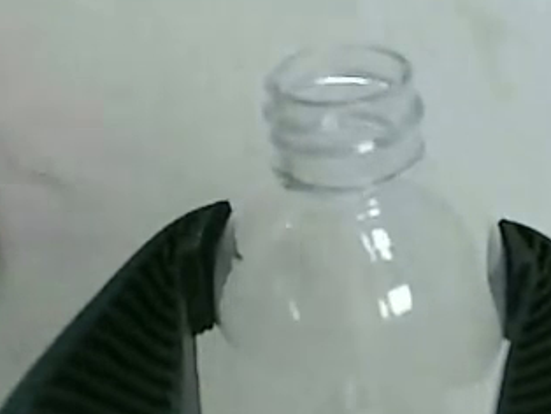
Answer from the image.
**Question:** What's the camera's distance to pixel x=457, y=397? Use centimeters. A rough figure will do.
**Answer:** 20

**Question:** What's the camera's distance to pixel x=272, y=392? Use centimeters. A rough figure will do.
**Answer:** 21

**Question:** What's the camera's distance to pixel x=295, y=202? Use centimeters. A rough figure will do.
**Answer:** 21

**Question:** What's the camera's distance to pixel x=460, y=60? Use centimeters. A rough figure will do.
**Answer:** 21

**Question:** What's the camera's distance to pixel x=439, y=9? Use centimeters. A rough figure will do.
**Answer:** 21

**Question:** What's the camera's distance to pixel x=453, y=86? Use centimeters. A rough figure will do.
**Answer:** 21

